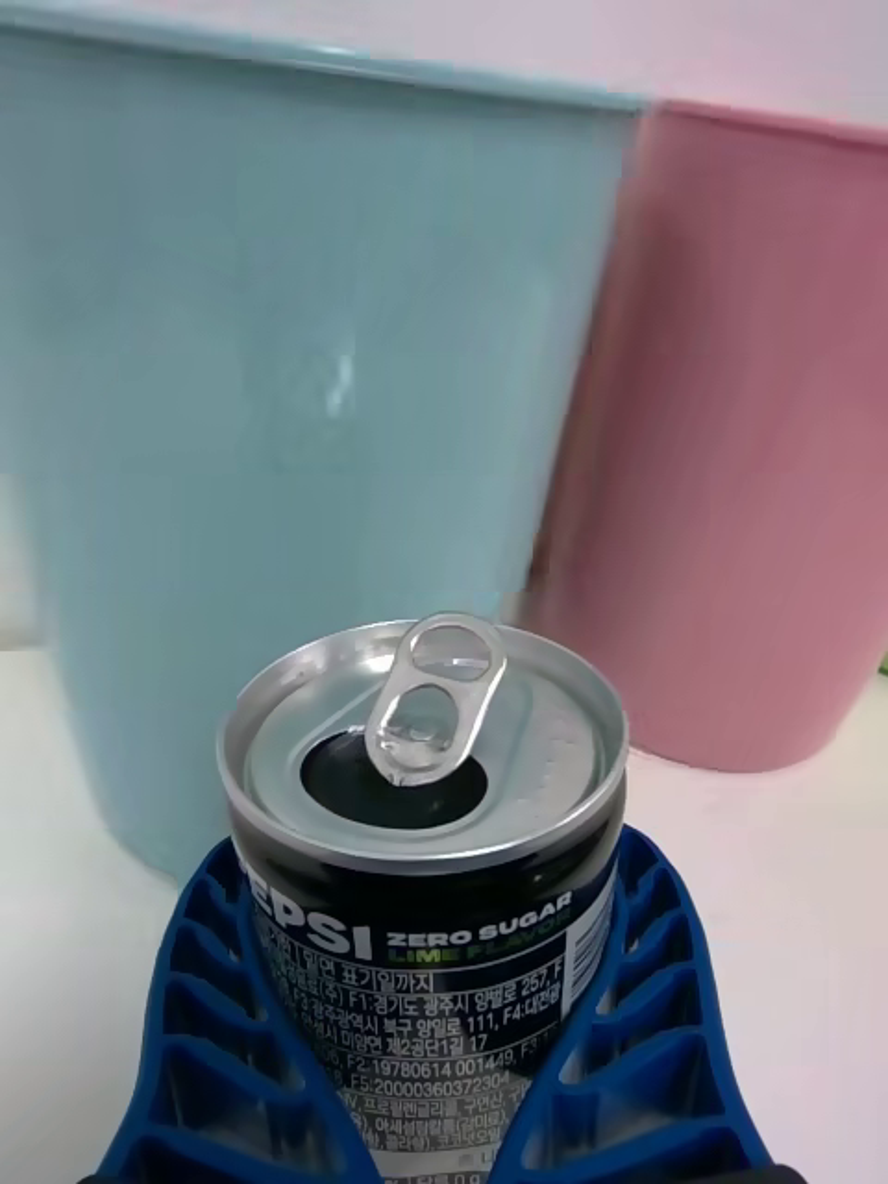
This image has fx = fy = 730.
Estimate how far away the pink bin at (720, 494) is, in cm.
24.9
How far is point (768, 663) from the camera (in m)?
0.26
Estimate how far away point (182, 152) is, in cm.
10.3
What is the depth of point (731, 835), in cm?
27.5
